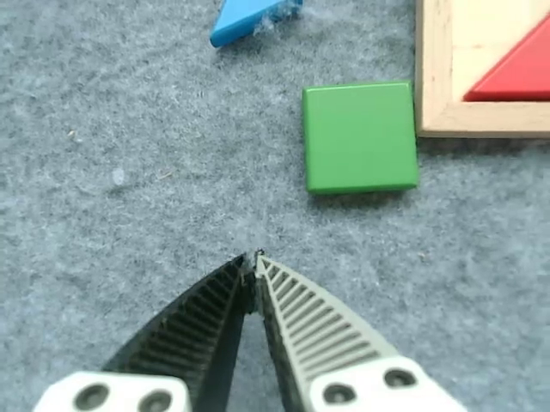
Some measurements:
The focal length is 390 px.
Query: is the green square thinner than 2.1 cm across
(a) Yes (b) No
Result: b
Query: Not the pixel distance, the real one: how far is the light blue triangle located at (247,16) from the green square located at (361,135)?
(a) 33 cm (b) 18 cm (c) 10 cm (d) 6 cm
Result: d
